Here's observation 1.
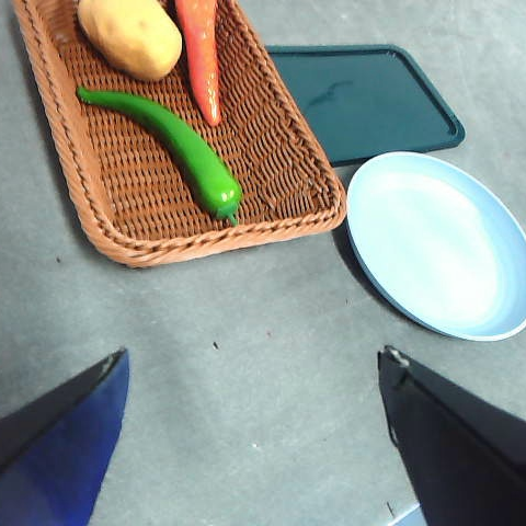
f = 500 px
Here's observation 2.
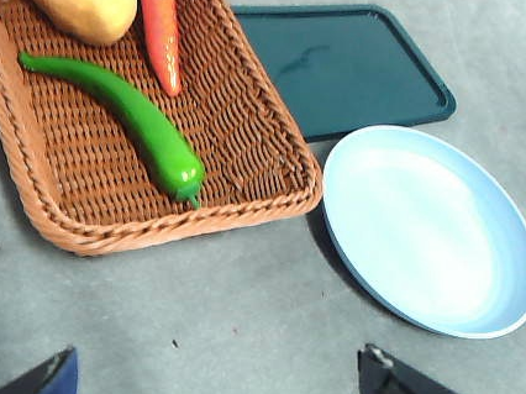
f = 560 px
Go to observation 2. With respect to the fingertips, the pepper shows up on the left side of the frame.
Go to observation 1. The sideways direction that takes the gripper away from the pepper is right.
